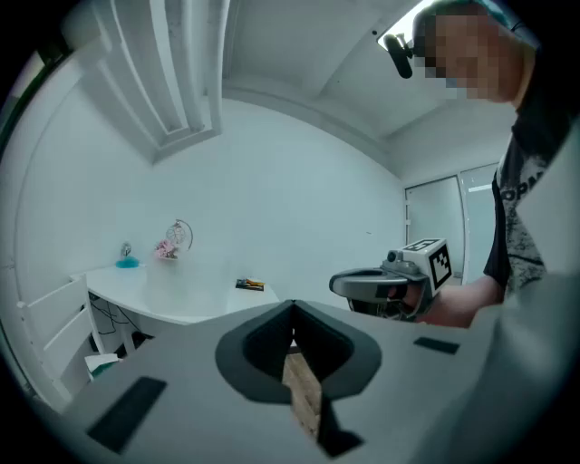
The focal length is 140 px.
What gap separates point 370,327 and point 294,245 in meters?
1.141

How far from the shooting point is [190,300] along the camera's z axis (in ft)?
1.568

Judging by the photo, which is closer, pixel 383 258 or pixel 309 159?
pixel 309 159

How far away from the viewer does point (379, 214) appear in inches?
63.83

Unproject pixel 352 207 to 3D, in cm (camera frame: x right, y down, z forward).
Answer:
(69.1, -28.2, 145.9)

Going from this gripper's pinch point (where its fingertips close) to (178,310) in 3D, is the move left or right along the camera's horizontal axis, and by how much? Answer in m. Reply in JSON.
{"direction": "left", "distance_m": 0.476}

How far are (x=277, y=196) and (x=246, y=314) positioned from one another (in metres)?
1.160

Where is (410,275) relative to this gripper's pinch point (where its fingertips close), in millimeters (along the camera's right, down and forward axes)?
(167, 11, 47)

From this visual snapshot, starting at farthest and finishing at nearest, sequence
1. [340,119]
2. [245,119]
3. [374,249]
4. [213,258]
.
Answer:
1. [340,119]
2. [374,249]
3. [245,119]
4. [213,258]

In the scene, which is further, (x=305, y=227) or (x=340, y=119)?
(x=340, y=119)

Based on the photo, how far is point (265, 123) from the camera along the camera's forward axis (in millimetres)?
1177

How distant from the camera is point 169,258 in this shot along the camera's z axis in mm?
458

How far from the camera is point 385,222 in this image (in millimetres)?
1657

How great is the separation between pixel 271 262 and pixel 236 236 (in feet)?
1.167

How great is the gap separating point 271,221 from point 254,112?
118.7 centimetres

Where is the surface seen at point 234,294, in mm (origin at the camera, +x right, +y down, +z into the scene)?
(-357, 399, 784)

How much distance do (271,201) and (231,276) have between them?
707mm

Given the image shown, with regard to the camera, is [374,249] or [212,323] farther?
[374,249]

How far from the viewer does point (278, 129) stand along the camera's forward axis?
122.2 centimetres

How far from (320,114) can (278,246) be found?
1.978 m

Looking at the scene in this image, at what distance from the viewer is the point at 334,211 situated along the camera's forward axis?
1.372 m

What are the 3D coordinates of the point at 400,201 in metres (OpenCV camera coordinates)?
(1.761, -0.491, 1.841)

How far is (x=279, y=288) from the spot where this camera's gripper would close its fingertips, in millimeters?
1118

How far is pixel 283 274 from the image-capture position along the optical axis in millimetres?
1152

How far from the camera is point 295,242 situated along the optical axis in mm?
1207

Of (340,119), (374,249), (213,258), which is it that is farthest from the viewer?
(340,119)

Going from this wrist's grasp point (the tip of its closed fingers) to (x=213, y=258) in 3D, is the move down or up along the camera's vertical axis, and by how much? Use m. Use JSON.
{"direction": "down", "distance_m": 0.156}
